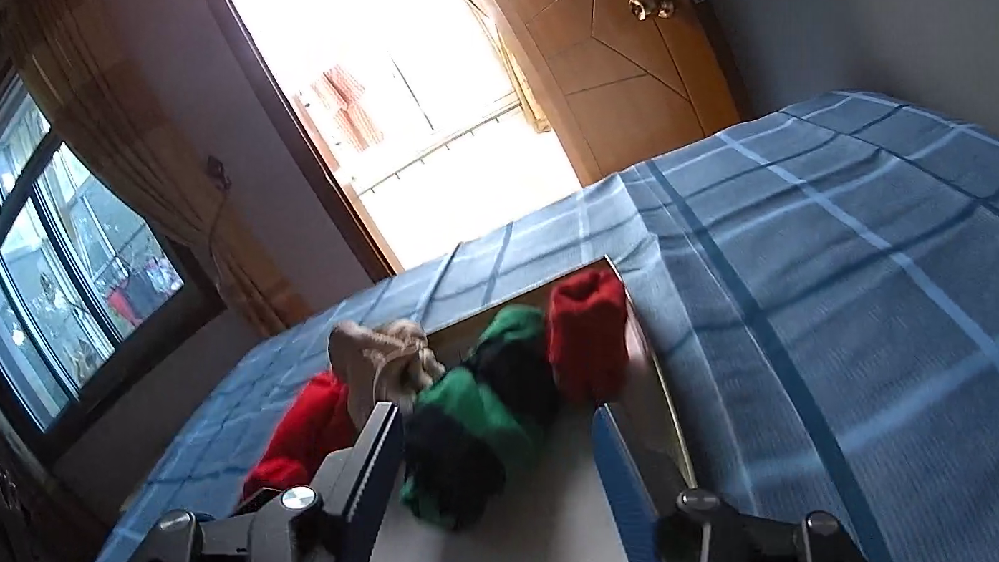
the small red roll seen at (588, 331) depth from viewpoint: 222 millimetres
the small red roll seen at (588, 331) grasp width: 42 millimetres
